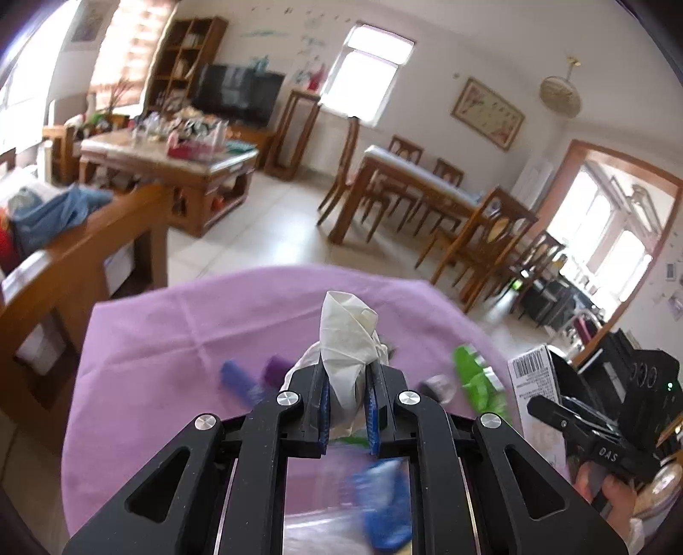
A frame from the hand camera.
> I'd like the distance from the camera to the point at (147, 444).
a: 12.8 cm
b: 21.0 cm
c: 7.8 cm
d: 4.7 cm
a
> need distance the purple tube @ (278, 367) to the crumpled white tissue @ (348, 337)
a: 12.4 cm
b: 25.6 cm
a
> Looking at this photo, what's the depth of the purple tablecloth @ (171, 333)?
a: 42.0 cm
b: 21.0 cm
b
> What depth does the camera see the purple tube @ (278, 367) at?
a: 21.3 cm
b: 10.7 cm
a
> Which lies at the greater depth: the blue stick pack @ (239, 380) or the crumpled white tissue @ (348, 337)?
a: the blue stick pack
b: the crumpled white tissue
a
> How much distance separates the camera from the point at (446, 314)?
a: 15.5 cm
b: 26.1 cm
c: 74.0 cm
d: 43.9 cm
d
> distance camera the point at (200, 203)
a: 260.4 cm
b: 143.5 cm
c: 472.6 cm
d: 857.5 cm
b
